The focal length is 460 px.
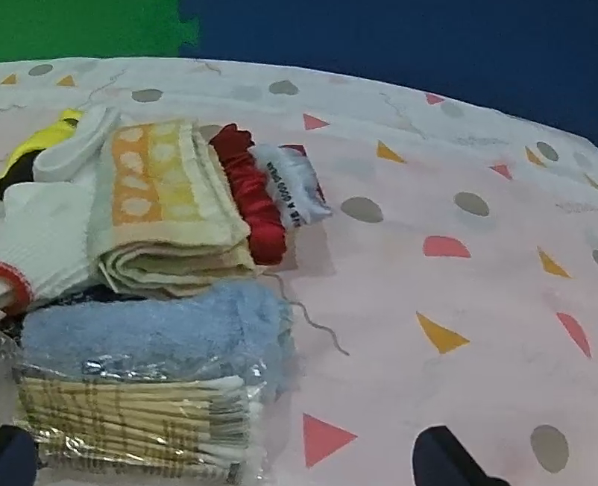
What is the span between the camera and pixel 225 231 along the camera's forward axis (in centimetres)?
20.2

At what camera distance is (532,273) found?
0.32m

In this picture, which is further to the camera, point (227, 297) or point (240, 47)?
point (240, 47)

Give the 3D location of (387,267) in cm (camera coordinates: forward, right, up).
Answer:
(29.6, 5.8, -1.5)

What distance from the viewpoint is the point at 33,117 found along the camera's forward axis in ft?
1.27

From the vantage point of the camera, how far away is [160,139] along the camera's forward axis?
10.03 inches

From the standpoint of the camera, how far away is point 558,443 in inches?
8.51

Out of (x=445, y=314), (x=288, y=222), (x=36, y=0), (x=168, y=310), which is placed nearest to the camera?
(x=168, y=310)

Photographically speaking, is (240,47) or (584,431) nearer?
(584,431)

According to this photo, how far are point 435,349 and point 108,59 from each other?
486 mm

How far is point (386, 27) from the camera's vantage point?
487mm

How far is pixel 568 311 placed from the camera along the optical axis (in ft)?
0.97

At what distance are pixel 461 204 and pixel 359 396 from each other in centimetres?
20.8

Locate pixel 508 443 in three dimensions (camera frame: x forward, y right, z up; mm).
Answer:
(213, 118, -103)

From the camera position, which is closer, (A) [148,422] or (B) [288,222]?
(A) [148,422]

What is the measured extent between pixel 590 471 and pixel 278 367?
0.656 feet

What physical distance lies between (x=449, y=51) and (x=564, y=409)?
0.42 m

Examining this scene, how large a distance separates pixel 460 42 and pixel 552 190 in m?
0.20

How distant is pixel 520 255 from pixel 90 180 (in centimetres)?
31.1

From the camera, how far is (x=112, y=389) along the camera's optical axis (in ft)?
0.52

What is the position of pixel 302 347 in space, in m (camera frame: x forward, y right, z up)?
(0.241, 0.002, -0.056)

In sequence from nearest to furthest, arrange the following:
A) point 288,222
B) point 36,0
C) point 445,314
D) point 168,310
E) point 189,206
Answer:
point 168,310 → point 189,206 → point 288,222 → point 445,314 → point 36,0

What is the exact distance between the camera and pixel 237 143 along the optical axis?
29.3cm
